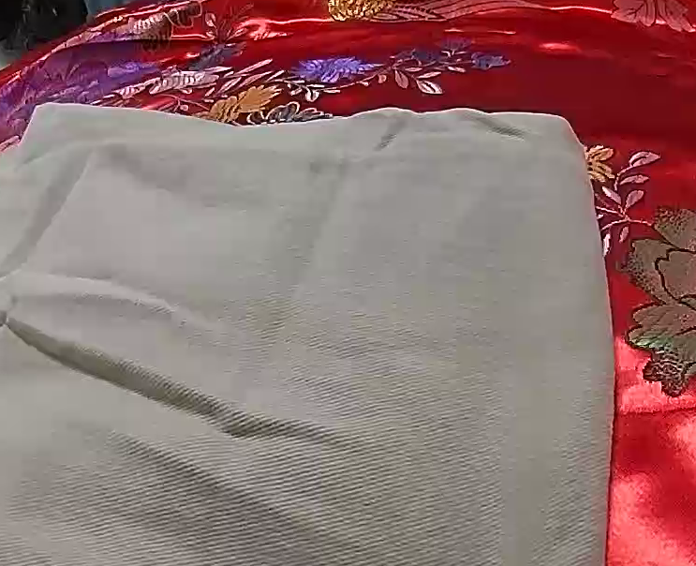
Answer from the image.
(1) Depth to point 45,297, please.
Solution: 16.3 cm
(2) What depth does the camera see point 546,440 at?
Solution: 11.2 cm
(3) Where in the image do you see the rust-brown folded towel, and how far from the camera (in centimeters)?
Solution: I don't see any rust-brown folded towel in this image.
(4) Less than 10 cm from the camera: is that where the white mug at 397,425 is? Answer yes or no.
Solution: I can't tell, because I don't see any white mug.
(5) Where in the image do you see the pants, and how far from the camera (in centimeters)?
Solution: 217,386, 12.9 cm
